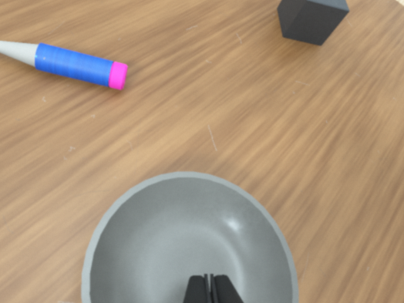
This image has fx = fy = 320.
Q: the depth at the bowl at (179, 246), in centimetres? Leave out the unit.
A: 15.4
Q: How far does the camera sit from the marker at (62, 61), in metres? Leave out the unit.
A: 0.173
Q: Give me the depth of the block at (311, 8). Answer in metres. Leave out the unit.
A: 0.241
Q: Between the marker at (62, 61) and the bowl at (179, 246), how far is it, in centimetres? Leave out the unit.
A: 11.8
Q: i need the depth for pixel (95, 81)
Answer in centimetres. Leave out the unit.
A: 18.1
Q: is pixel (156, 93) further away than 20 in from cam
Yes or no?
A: No.
